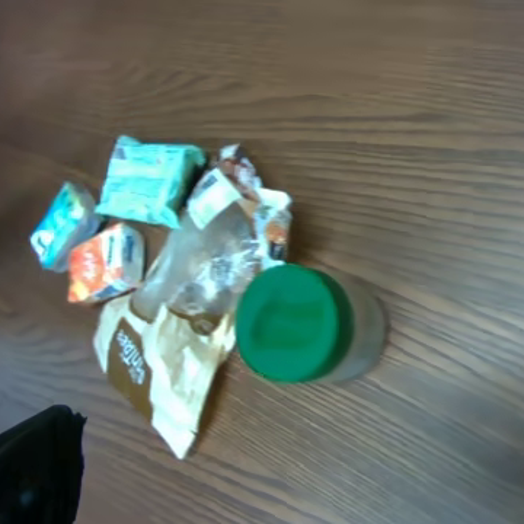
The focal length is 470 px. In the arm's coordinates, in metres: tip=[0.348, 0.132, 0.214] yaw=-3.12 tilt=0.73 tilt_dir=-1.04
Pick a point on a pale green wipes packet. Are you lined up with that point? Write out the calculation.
Pale green wipes packet: at (150, 169)
Where the gripper would land if lowered straight down: (471, 379)
Offset right in the picture ≈ -0.258 m
Offset up in the picture ≈ 0.171 m
Picture right, in the arm's axes = (cos(yaw), sin(yaw)) = (cos(-3.12), sin(-3.12)) = (-1.000, -0.022)
Picture up, in the arm's axes = (-sin(yaw), cos(yaw)) = (0.022, -1.000)
Move = offset right * picture right + offset up * picture up = -0.258 * (-1.000, -0.022) + 0.171 * (0.022, -1.000) = (0.262, -0.165) m
Target = tip + move = (0.348, 0.132) + (0.262, -0.165) = (0.610, -0.033) m
Length of the move = sqrt(0.262^2 + (-0.165)^2) = 0.310 m
Lined up (within 0.02 m)? 0.310 >= 0.02, so no
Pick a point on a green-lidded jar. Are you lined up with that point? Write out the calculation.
Green-lidded jar: at (312, 326)
Where the gripper would land if lowered straight down: (471, 379)
Offset right in the picture ≈ -0.071 m
Offset up in the picture ≈ 0.030 m
Picture right, in the arm's axes = (cos(yaw), sin(yaw)) = (cos(-3.12), sin(-3.12)) = (-1.000, -0.022)
Picture up, in the arm's axes = (-sin(yaw), cos(yaw)) = (0.022, -1.000)
Move = offset right * picture right + offset up * picture up = -0.071 * (-1.000, -0.022) + 0.030 * (0.022, -1.000) = (0.072, -0.028) m
Target = tip + move = (0.348, 0.132) + (0.072, -0.028) = (0.420, 0.104) m
Length of the move = sqrt(0.072^2 + (-0.028)^2) = 0.077 m
Lined up (within 0.02 m)? 0.077 >= 0.02, so no
